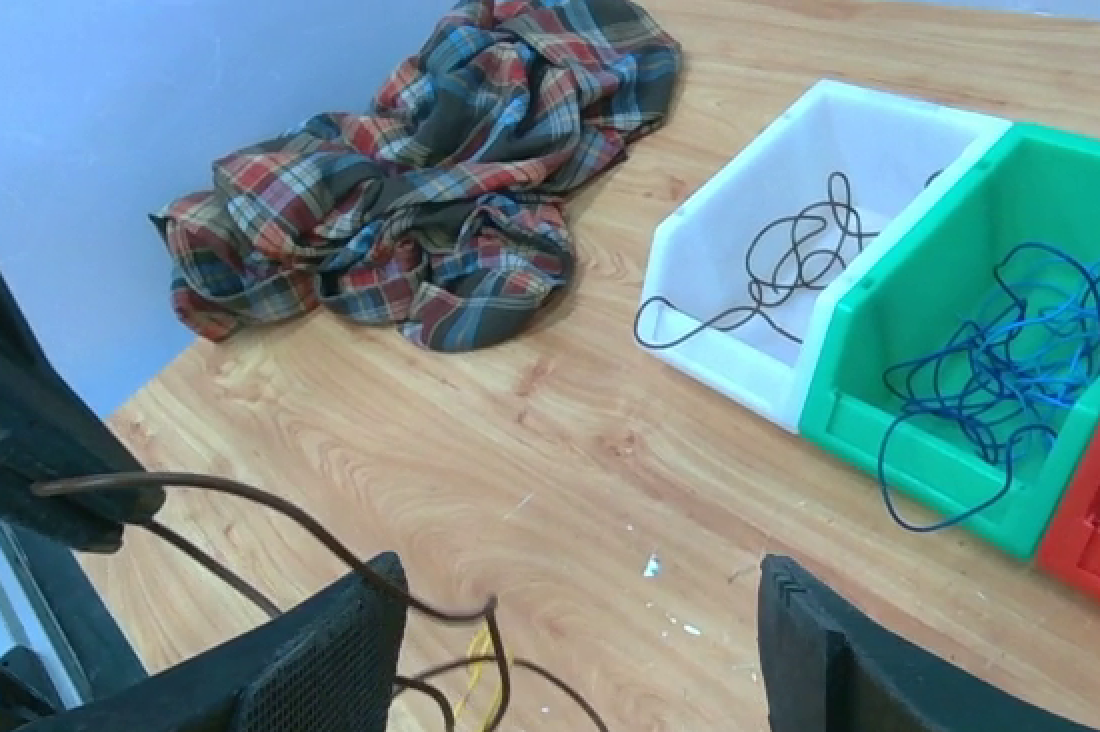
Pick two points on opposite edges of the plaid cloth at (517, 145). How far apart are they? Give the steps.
Actual span ~ 39.7 cm
Edge pixels: (253, 323), (673, 41)
Span in pixels = sqrt((673 - 253)**2 + (323 - 41)**2) = 506 px
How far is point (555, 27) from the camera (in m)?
0.674
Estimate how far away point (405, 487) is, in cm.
52.4
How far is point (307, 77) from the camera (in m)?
0.723
